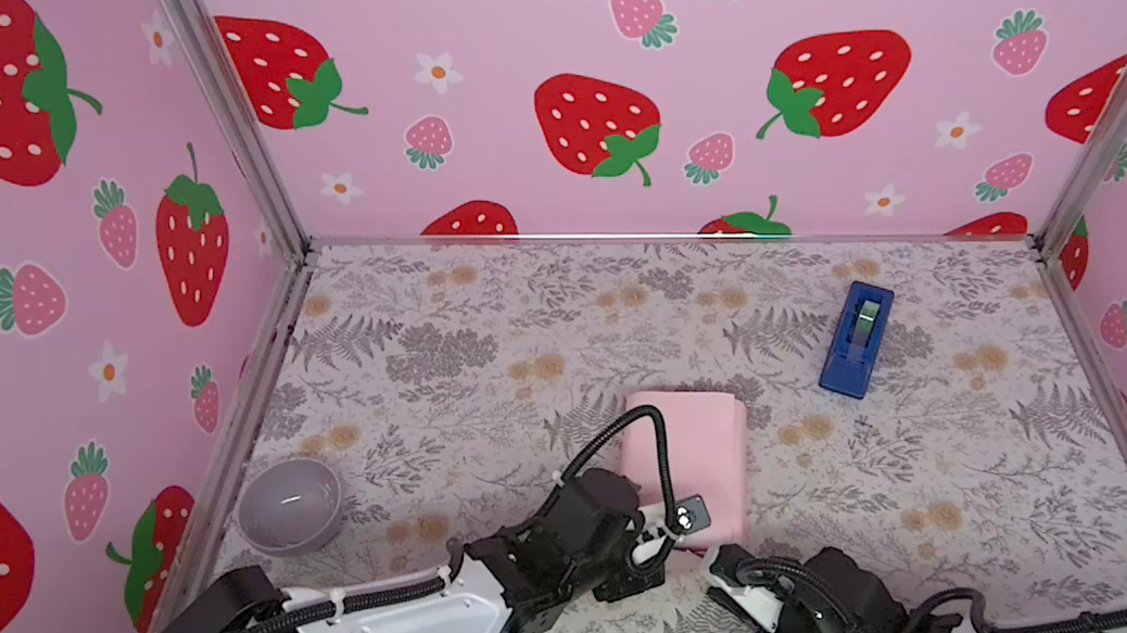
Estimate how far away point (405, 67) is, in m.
1.054
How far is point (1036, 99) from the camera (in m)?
1.084
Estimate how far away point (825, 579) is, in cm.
62.2
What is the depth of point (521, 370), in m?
1.090
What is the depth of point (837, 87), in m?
1.071
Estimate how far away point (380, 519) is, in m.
0.951
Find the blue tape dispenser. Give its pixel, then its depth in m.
(856, 342), 1.048 m
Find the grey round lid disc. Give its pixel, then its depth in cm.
(285, 506), 93.4 cm
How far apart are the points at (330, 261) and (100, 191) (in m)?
0.405
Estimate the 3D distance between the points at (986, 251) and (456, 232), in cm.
83.4
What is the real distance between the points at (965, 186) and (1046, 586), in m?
0.594
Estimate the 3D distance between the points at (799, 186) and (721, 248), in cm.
15.1
